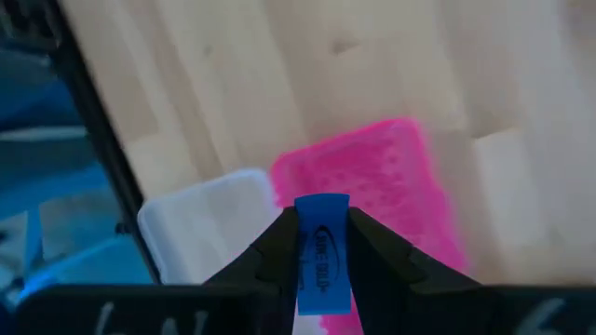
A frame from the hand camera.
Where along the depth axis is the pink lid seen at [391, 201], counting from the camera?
28.8 cm
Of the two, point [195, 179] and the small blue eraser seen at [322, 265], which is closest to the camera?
the small blue eraser seen at [322, 265]
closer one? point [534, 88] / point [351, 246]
point [351, 246]
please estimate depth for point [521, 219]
27.8 cm
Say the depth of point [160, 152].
30.6 cm
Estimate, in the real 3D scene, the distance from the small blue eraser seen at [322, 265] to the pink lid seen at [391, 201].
20.8 cm
